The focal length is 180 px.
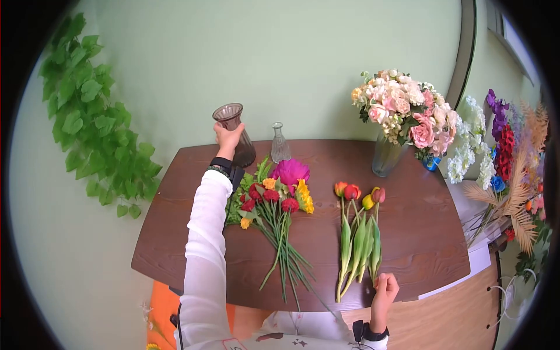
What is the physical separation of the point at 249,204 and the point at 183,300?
300 mm

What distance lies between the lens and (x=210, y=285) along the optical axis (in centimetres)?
22.9

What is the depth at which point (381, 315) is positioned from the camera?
275 millimetres

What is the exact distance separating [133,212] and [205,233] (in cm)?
59.4

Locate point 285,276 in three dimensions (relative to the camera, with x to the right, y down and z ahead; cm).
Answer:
(0.5, 22.5, 39.3)

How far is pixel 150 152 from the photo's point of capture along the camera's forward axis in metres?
0.559

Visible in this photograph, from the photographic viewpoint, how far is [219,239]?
30.3 centimetres

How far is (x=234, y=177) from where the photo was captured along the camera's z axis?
435mm

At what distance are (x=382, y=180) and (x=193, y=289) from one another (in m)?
0.624

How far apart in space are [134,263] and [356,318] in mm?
1173

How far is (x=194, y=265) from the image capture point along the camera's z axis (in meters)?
0.242

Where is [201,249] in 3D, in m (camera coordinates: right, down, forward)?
(-0.143, 0.116, 0.276)

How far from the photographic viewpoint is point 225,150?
0.416 meters

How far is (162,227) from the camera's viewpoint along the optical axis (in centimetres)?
49.8

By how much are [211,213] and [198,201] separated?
0.038 meters

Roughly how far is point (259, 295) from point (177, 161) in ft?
2.075

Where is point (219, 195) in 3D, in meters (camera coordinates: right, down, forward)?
(-0.131, 0.025, 0.349)

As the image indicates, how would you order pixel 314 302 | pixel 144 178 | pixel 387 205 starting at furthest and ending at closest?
pixel 144 178 > pixel 387 205 > pixel 314 302

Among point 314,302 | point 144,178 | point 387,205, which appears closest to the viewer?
point 314,302

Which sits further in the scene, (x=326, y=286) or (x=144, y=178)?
(x=144, y=178)

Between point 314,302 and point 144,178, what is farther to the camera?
point 144,178

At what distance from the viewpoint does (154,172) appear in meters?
0.654

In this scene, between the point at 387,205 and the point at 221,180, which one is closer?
the point at 221,180
